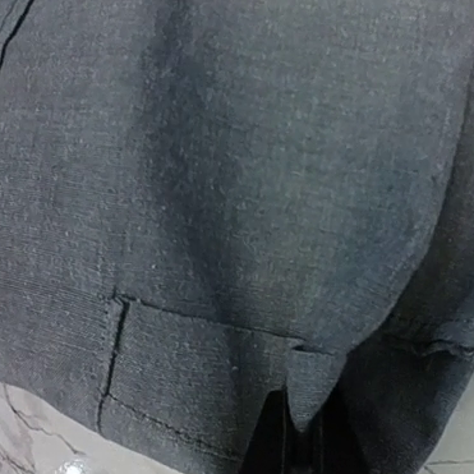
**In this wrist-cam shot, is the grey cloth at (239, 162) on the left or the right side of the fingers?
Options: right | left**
left

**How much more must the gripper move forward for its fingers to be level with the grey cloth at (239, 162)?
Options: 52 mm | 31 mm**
31 mm

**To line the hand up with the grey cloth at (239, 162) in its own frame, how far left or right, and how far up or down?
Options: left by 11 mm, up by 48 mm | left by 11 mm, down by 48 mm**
left by 11 mm, up by 48 mm

